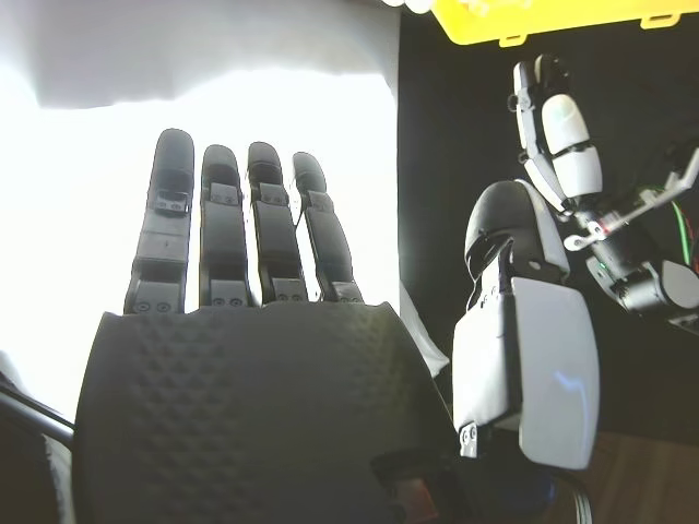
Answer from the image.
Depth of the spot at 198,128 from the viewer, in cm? 37.8
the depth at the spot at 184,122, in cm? 36.8
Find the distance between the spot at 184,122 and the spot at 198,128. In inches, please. 0.6
